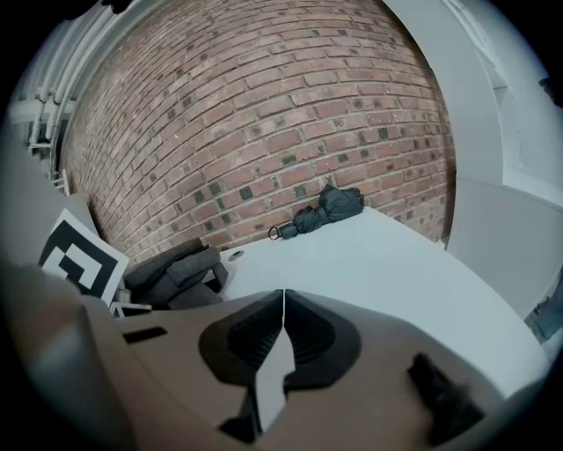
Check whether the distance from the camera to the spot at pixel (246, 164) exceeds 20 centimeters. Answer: Yes.
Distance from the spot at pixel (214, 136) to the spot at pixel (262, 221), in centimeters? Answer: 34.2 centimeters.
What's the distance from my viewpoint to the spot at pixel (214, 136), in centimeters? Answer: 36.7 centimeters.
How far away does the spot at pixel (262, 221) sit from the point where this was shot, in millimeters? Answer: 480 millimeters.
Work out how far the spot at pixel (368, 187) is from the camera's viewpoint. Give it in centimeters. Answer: 42.9 centimeters.
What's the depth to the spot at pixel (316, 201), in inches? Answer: 17.7 inches.
